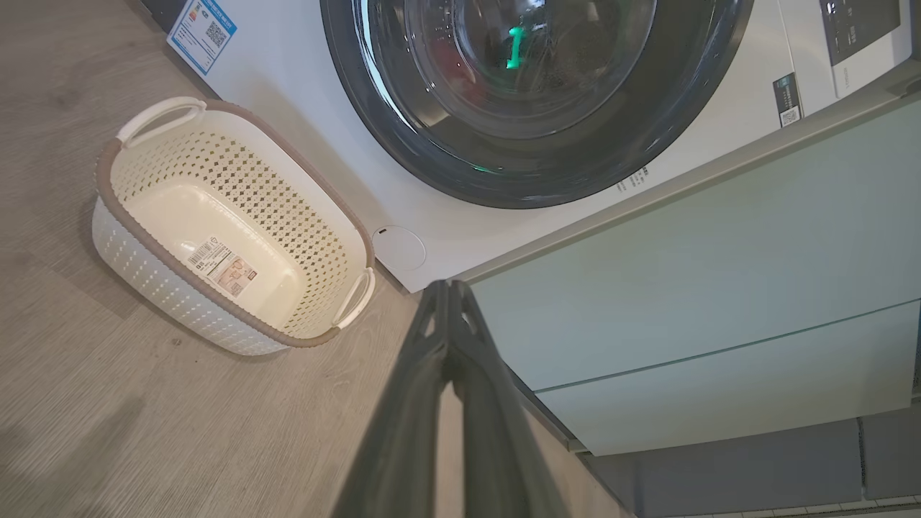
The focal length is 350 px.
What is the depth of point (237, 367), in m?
0.456
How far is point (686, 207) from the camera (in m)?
0.530
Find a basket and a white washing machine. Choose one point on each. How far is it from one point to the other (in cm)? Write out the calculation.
Basket: at (228, 234), depth: about 51.4 cm
White washing machine: at (487, 116), depth: about 49.9 cm
Gap in the image plane: about 41.5 cm
Depth gap = 51.4 - 49.9 = 1.5 cm
Distance = sqrt(gap in the image plane^2 + depth gap^2) = sqrt(41.5^2 + 1.5^2) = 41.5 cm
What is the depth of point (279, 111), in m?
0.559
